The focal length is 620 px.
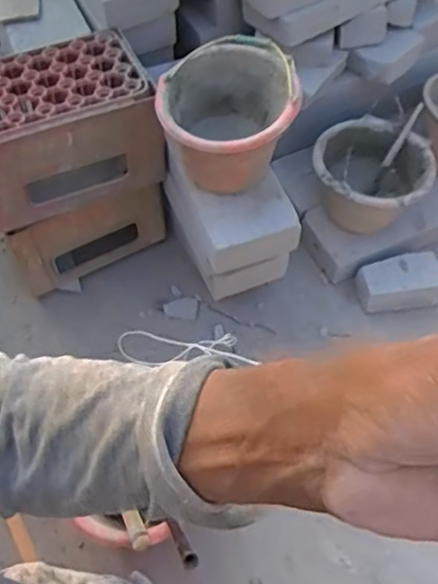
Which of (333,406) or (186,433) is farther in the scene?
(186,433)

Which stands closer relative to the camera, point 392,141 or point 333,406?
point 333,406

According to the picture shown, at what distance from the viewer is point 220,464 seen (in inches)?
10.75

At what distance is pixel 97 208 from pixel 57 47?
1.343ft

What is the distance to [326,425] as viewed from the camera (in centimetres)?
24.2

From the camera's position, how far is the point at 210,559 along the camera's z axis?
140.1 centimetres

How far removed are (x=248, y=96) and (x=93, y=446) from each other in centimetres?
122.3

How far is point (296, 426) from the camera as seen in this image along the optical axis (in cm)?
25.1

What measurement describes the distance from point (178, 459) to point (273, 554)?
49.73 inches

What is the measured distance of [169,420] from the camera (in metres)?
0.28

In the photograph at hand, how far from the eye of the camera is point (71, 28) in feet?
5.07

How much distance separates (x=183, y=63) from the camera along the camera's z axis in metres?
1.33

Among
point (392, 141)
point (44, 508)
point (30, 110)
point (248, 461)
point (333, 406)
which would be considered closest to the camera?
point (333, 406)

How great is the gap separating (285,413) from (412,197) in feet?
4.64

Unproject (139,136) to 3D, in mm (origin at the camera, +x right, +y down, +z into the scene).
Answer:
(-184, -363, 1415)

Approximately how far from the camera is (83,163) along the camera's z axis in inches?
56.22

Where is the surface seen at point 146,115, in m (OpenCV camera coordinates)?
(-0.163, -0.396, 1.359)

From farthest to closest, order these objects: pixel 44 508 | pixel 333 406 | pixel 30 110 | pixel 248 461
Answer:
pixel 30 110, pixel 44 508, pixel 248 461, pixel 333 406

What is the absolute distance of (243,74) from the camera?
1358 mm

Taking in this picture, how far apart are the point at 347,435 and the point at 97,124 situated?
121.8cm

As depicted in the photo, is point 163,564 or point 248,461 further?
point 163,564

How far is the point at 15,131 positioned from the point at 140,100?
0.917 feet

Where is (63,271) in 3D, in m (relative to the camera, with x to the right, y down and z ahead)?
(-0.425, -0.056, 1.680)
